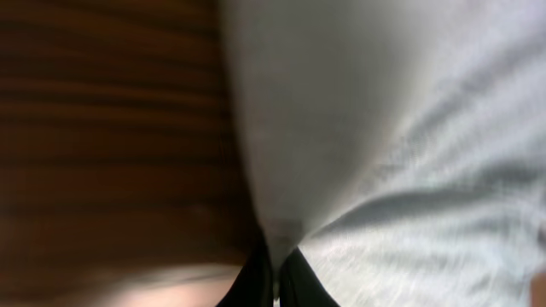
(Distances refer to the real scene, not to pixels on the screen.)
Let me check the distance from point (392, 153) to point (193, 90). Reply in plain English. -> The distance separating point (392, 153) and point (193, 90) is roughly 0.081 m.
If I'm looking through this camera, how far away is point (391, 46)? Reply in plain English. -> Point (391, 46) lies at roughly 0.091 m from the camera.
Point (348, 271) closer than point (159, 96)? Write 1 for yes and 0 for no. -> 0
Let me check the distance from point (306, 94) to point (391, 46). Reply in plain English. -> Point (306, 94) and point (391, 46) are 0.034 m apart.
camera to point (306, 94) distance pls
Reply in plain English. -> Point (306, 94) appears at a camera distance of 0.085 m.
